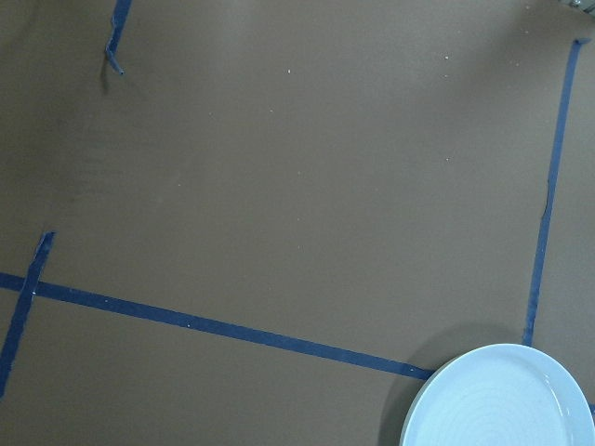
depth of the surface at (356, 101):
36.4 cm
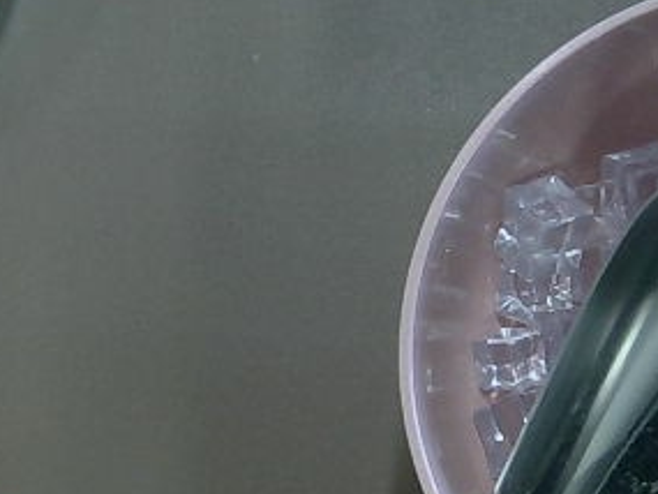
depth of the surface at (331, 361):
38.6 cm
